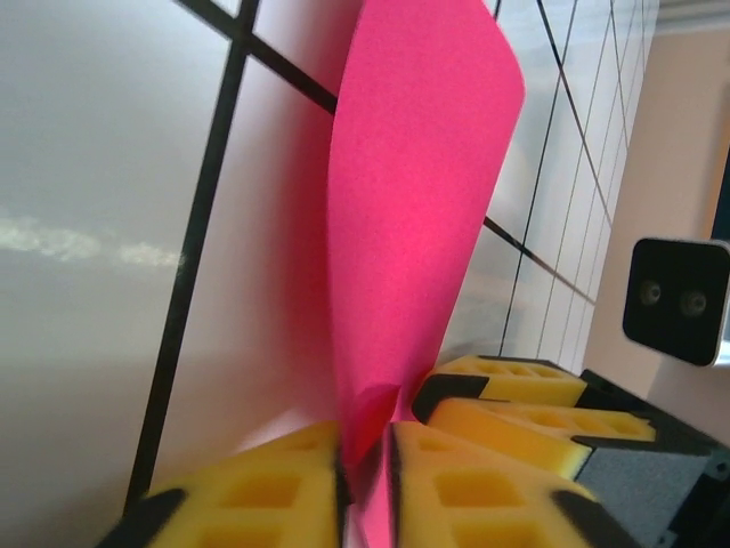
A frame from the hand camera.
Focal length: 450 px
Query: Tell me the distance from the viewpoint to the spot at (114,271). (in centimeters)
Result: 6.5 centimeters
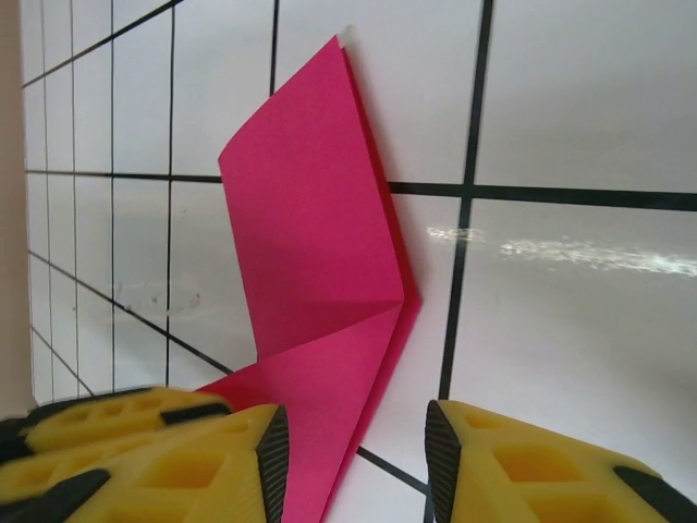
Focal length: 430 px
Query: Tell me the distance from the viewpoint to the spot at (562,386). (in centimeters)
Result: 11.3 centimeters
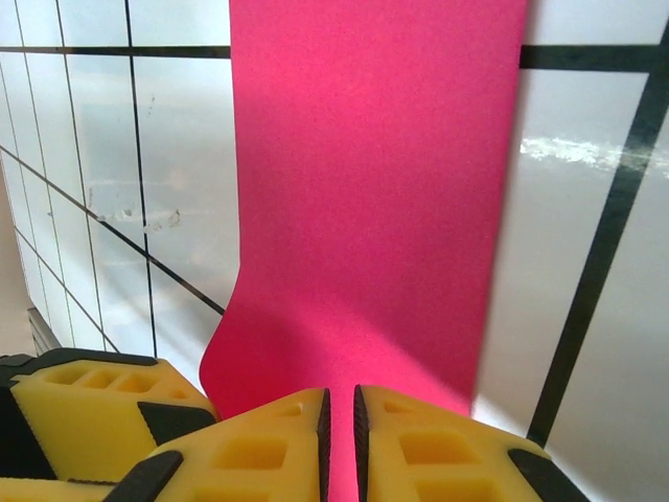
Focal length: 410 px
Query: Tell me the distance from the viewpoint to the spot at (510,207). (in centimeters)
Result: 8.2 centimeters
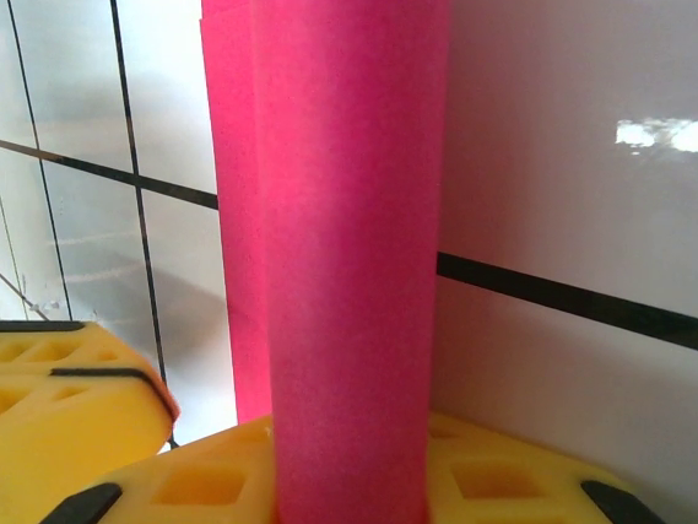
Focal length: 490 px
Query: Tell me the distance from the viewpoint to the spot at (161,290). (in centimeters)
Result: 15.8 centimeters
